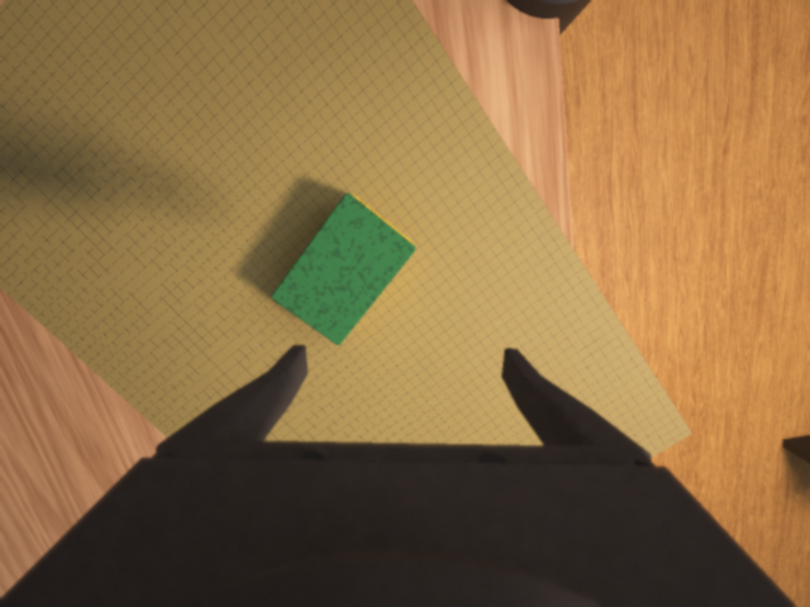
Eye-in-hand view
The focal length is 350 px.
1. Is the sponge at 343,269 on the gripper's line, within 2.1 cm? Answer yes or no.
no
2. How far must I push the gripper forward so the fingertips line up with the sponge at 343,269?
12.4 cm
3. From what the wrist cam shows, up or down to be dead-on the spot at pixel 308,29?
up
